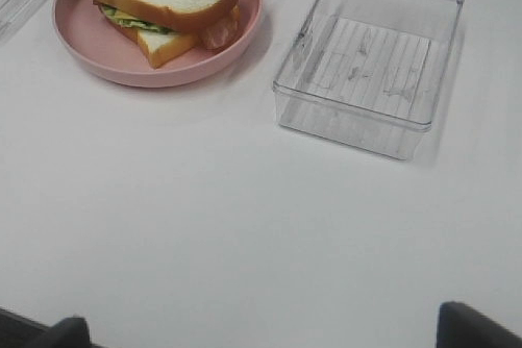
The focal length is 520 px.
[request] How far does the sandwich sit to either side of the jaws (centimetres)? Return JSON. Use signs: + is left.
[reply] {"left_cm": 6.8}
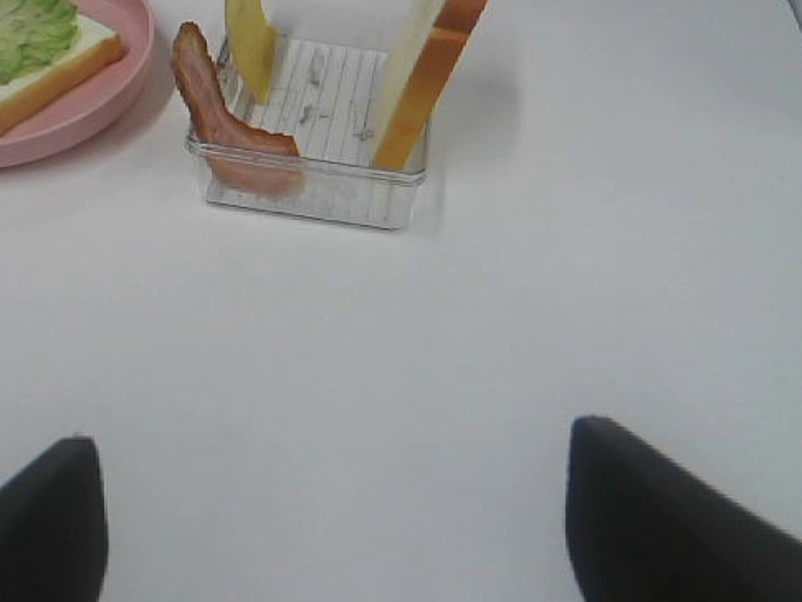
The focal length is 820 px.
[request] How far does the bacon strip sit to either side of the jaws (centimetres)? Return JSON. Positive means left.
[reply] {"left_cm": 5.2}
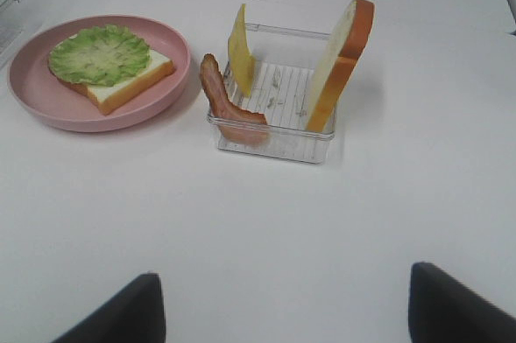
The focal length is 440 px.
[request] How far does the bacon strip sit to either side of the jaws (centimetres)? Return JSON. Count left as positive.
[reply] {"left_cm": 5.2}
